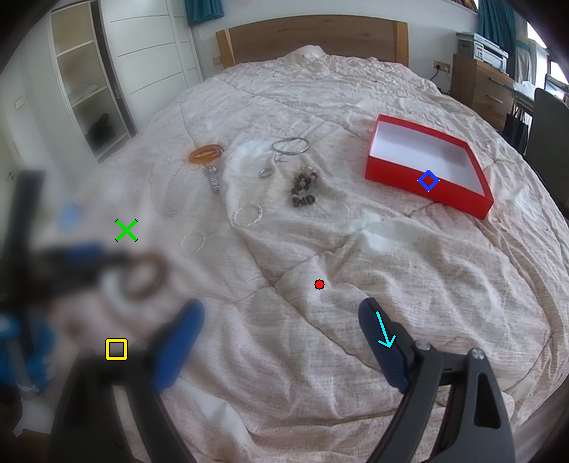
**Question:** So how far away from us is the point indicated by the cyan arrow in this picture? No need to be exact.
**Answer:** about 3 in

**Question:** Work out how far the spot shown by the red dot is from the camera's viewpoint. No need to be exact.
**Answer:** about 8 in

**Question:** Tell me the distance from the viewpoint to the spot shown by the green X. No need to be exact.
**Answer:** about 12 in

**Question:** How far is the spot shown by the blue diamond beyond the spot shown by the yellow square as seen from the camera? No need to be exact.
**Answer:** about 3 in

